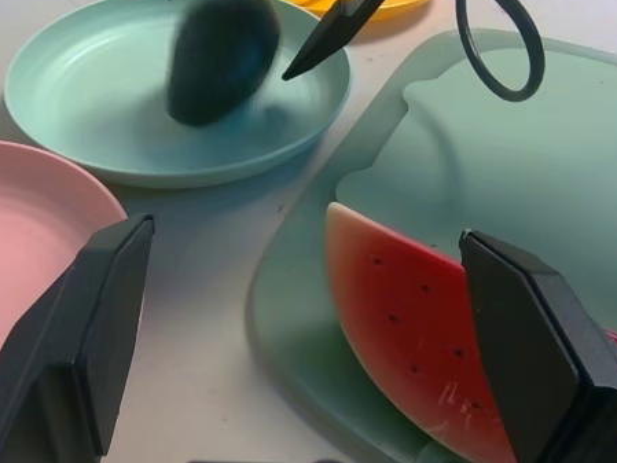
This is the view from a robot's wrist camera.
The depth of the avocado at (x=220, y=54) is 11.2in.
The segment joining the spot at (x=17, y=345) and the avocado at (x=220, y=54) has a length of 9.2in.
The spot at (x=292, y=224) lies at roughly 10.5in from the camera.
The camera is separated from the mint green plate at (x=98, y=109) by 12.3in.
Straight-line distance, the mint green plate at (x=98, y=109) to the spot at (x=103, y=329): 10.1in.
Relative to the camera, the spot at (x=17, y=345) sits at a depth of 3.1in.
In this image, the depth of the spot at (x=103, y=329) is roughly 3.5in.
